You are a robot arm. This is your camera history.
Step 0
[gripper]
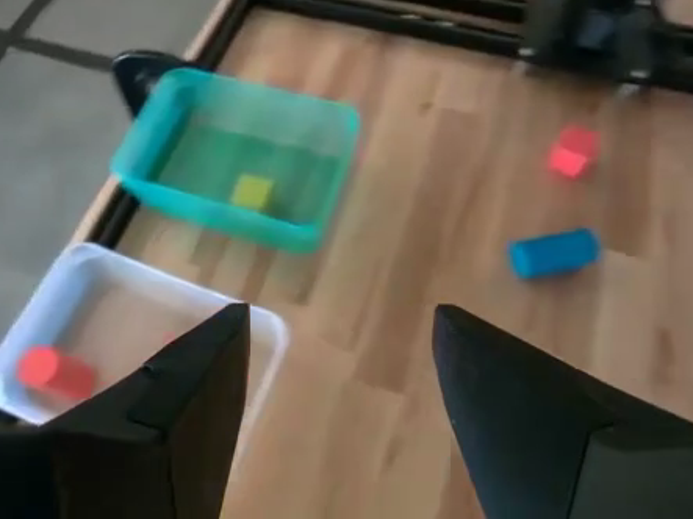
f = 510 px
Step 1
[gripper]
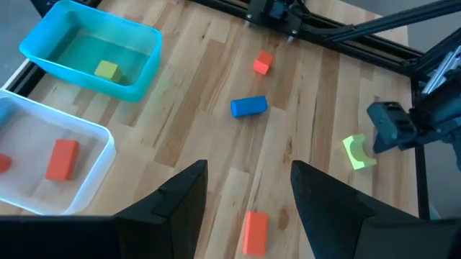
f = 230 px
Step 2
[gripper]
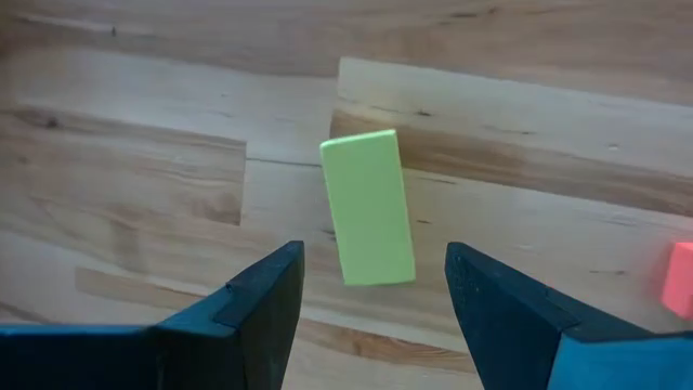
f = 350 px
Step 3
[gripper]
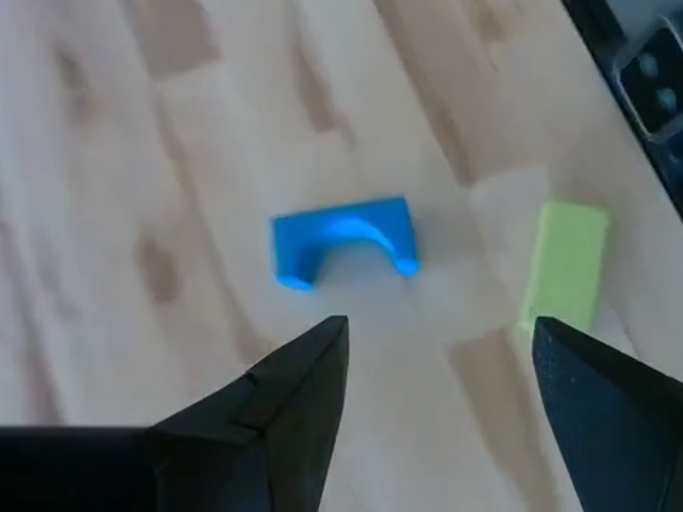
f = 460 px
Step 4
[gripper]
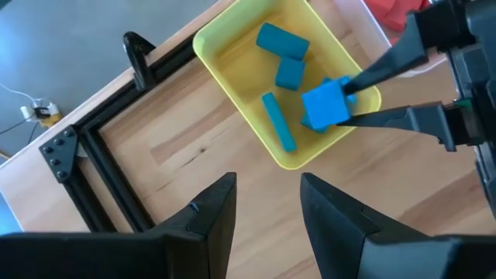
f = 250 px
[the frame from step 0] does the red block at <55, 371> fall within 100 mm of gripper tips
No
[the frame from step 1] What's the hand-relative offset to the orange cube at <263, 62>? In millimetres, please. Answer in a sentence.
To bring the fingertips to the orange cube at <263, 62>, the gripper must move 50 mm right, 26 mm up and 382 mm forward.
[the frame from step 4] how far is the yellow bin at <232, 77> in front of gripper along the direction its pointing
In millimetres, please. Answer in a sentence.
The forward offset of the yellow bin at <232, 77> from the gripper's fingertips along the approach axis is 243 mm.
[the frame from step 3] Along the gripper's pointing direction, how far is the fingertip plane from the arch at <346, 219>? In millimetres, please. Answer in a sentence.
Ignoring sideways offset, the arch at <346, 219> is ahead of the fingertips along the gripper's axis by 97 mm.
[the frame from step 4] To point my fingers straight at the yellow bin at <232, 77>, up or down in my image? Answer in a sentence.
For the jaws to point directly at the yellow bin at <232, 77>, the camera frame direction is up.
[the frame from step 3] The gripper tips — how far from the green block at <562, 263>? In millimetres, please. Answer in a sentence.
From the fingertips, the distance to the green block at <562, 263> comes to 117 mm.
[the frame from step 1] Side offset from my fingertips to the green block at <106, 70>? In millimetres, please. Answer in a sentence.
The left/right displacement of the green block at <106, 70> relative to the tool tip is 224 mm left.
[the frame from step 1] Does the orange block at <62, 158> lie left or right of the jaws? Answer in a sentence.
Relative to my fingers, the orange block at <62, 158> is on my left.
